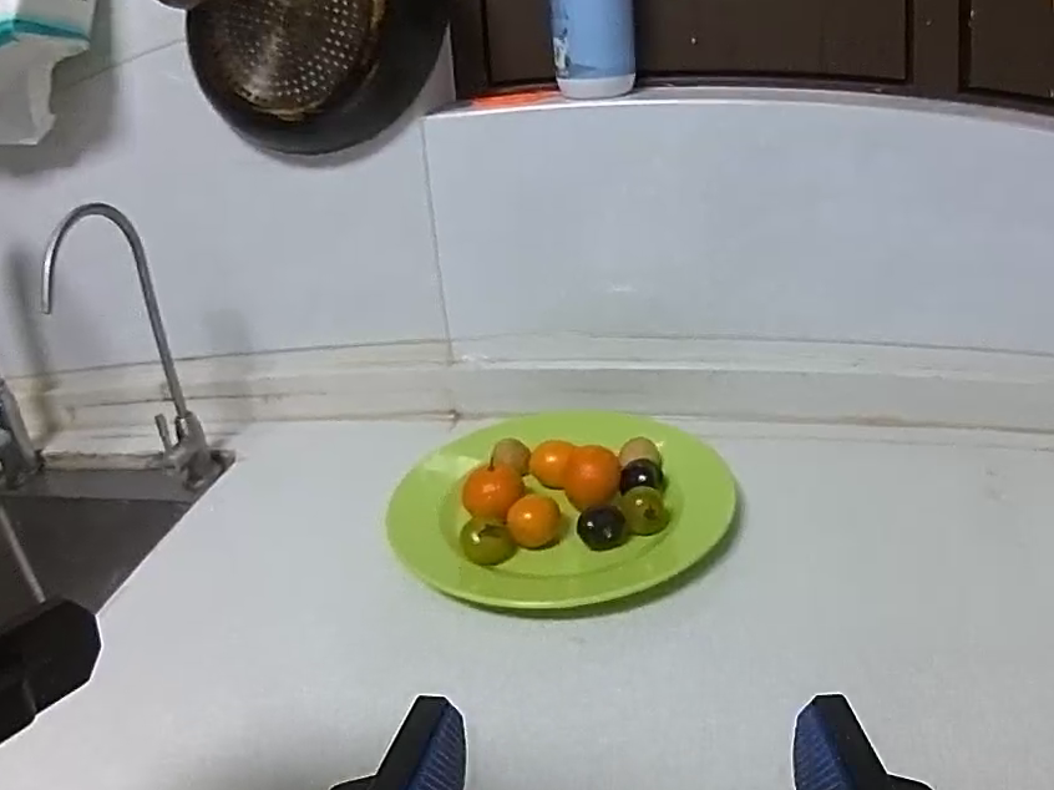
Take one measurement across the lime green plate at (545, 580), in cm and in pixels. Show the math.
Actual size ≈ 21.6 cm
Edge pixels: (386, 530), (735, 491)
Size in pixels = √((735 − 386)² + (530 − 491)²) = 351 px
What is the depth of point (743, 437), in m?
0.570
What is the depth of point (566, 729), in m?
0.344
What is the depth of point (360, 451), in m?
0.584
